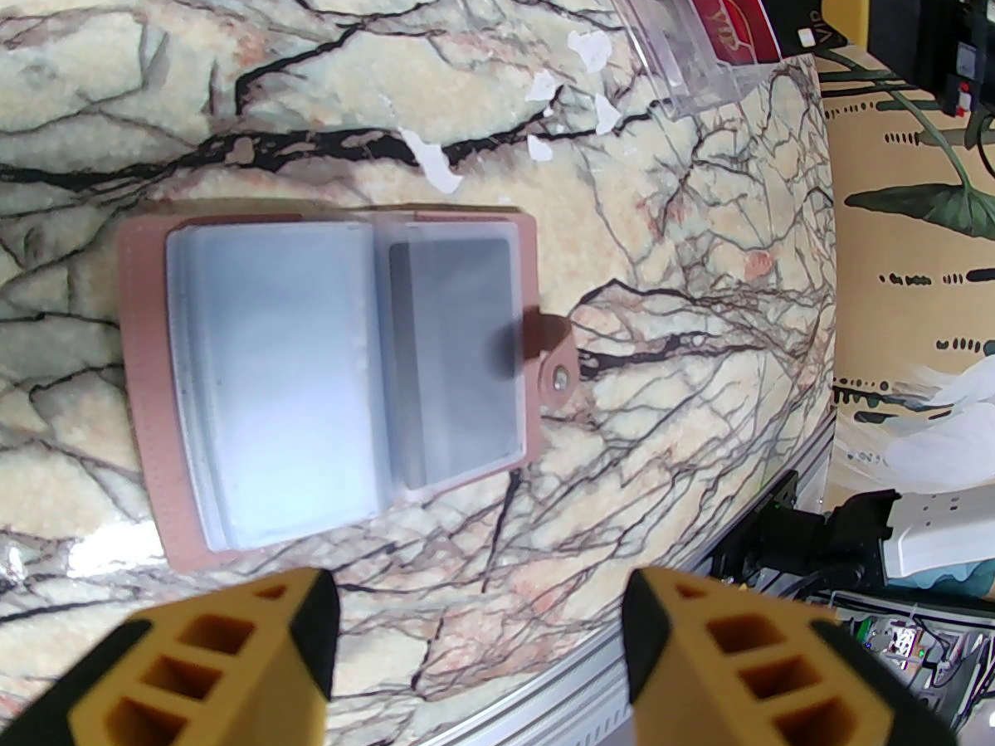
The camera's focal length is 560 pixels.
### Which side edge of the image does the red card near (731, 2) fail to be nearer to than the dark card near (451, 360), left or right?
left

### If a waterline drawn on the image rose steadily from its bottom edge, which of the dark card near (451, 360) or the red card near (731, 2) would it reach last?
the red card

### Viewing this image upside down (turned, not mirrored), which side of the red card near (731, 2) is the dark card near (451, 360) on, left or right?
right

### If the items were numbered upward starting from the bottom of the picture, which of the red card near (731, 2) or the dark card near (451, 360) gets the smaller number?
the dark card

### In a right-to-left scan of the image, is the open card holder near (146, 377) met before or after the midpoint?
after

